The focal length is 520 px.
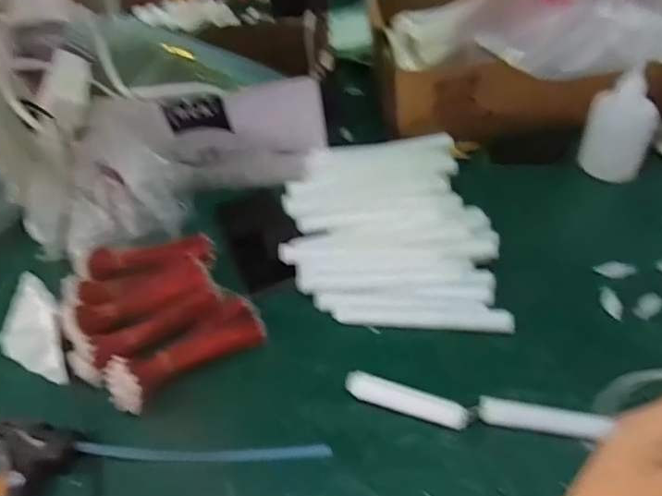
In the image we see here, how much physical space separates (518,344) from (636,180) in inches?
9.72

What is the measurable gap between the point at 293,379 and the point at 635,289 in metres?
0.311

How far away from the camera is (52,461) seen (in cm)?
40.2

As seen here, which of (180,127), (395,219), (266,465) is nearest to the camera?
(266,465)

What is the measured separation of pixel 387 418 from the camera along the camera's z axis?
41.5 centimetres

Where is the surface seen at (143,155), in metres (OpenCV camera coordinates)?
(-0.209, -0.103, 0.564)

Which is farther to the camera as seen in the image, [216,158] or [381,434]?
[216,158]

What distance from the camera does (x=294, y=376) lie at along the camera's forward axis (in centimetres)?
44.5

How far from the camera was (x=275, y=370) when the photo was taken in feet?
1.471

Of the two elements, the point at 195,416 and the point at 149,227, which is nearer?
the point at 195,416

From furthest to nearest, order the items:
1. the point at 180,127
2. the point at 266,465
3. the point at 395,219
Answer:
the point at 180,127 → the point at 395,219 → the point at 266,465

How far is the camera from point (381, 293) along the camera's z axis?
1.646 ft

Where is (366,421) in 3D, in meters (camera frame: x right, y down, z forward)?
(0.027, 0.138, 0.416)

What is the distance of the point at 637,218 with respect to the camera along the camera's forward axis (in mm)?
545

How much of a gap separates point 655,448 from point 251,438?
10.90 inches

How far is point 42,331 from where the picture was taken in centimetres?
50.9

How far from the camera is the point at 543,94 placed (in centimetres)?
56.6

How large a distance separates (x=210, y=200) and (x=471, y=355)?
0.357 metres

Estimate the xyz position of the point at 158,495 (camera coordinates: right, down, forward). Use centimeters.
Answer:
(-13.2, 19.0, 38.9)

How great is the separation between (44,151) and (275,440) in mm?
376

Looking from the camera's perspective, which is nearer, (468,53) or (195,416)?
(195,416)

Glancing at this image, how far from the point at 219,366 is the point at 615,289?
1.166 feet

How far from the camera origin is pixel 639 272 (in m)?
0.498
